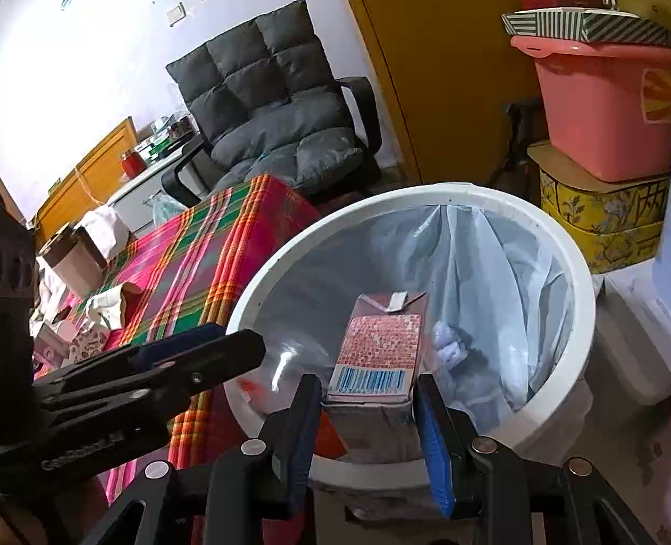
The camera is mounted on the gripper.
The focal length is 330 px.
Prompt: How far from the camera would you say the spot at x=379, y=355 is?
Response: The spot at x=379, y=355 is at a depth of 5 inches.

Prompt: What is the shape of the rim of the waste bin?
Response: Round

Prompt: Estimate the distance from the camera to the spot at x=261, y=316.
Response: Seen from the camera, the spot at x=261, y=316 lies at a depth of 10 inches.

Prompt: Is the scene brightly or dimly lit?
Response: Brightly

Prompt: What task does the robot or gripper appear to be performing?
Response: Discarding a small carton

